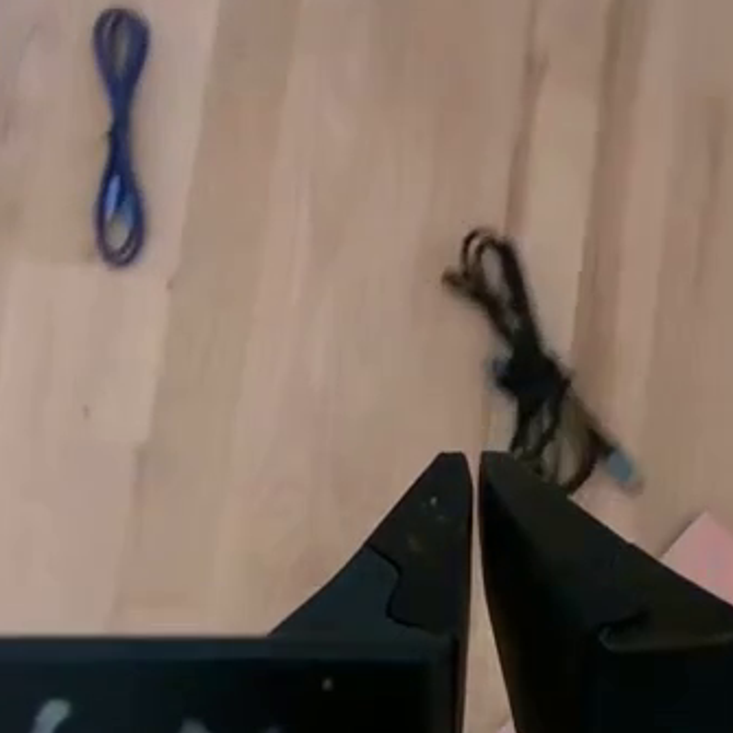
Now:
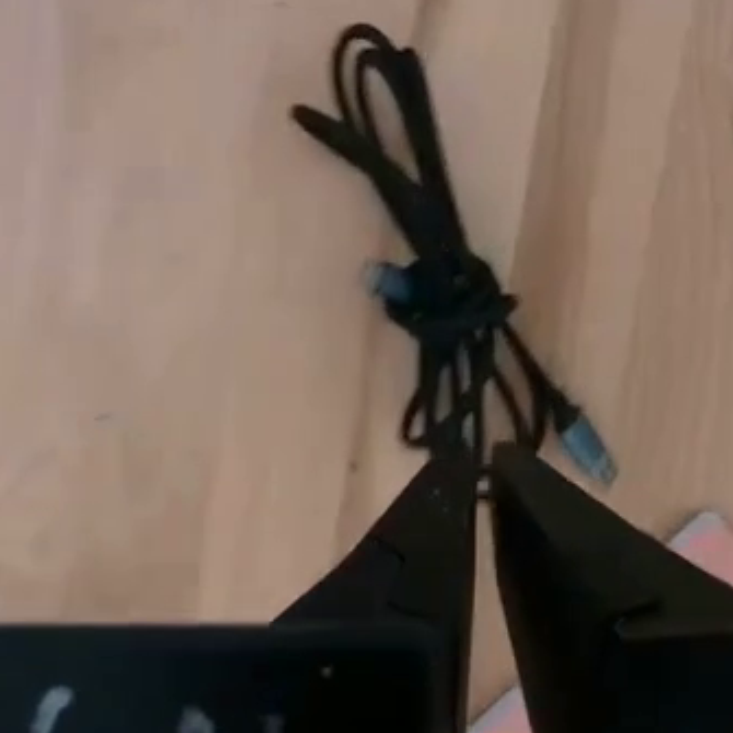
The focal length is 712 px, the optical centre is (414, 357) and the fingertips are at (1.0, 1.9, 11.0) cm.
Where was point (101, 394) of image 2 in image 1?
[325, 441]
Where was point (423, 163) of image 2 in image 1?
[516, 301]
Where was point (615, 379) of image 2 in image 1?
[639, 425]
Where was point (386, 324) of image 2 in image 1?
[497, 393]
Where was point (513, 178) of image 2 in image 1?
[568, 302]
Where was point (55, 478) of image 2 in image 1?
[293, 493]
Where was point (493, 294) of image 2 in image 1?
[561, 372]
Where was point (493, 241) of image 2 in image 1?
[560, 341]
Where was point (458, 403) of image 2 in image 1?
[541, 439]
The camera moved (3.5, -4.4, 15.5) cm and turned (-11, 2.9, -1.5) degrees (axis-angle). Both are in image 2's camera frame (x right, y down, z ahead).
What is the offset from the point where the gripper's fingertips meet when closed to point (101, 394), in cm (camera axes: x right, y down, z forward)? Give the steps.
In image 1: (325, 441)
Lens distortion: small
Corrected for the turn = (325, 441) rotated by (11, -2.9, 1.5) degrees = (288, 301)
Shift in x = 288 - 101 = 187 px
Pixels from centre = 288 - 414 = -126 px
Depth = (focal length · move right - pixels from centre · move ahead) / shift = (712 · 3.5 - (-126) · 15.5) / 187 = (2492 - (-1953)) / 187 = 4445 / 187 = 23.8 cm
Right of the camera = (x - centre x) · depth / focal length = (101 - 414) · 23.8 / 712 = -10.5 cm
Down from the camera = (y - centre y) · depth / focal length = (394 - 357) · 23.8 / 712 = 1.2 cm
Offset = (right, down, depth) - fingertips = (-10.5, 1.2, 23.8) - (1.0, 1.9, 11.0) = (-11.5, -0.7, 12.8) cm
Would the fingertips close on that exact spot? no
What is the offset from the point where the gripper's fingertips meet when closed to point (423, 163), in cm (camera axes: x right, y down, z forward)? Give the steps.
In image 1: (516, 301)
Lens distortion: small
Corrected for the turn = (516, 301) rotated by (11, -2.9, 1.5) degrees = (485, 163)
Shift in x = 485 - 423 = 62 px
Pixels from centre = 485 - 414 = 71 px
Depth = (focal length · move right - pixels from centre · move ahead) / shift = (712 · 3.5 - 71 · 15.5) / 62 = (2492 - 1100.5) / 62 = 1391.5 / 62 = 22.4 cm
Right of the camera = (x - centre x) · depth / focal length = (423 - 414) · 22.4 / 712 = 0.3 cm
Down from the camera = (y - centre y) · depth / focal length = (163 - 357) · 22.4 / 712 = -6.1 cm
Offset = (right, down, depth) - fingertips = (0.3, -6.1, 22.4) - (1.0, 1.9, 11.0) = (-0.7, -8.0, 11.4) cm
Would the fingertips close on that exact spot? no
